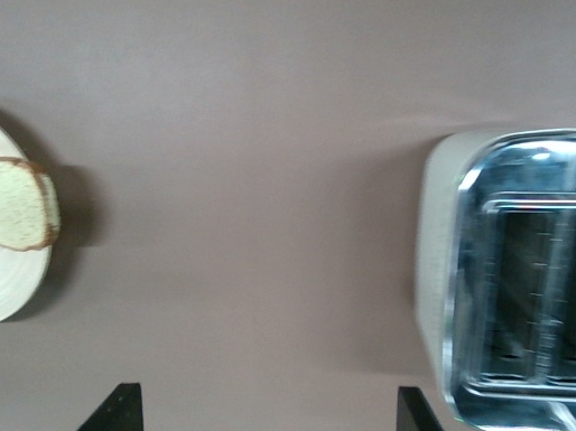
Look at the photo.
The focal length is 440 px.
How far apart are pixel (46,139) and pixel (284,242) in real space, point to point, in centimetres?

approx. 31.8 centimetres

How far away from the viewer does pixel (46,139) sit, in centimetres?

approx. 54.3 centimetres

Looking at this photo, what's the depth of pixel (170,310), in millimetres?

approx. 564 millimetres

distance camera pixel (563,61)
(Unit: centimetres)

approx. 44.3 centimetres

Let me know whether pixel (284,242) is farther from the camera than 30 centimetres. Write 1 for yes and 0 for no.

1

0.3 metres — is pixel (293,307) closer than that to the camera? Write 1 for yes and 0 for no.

0

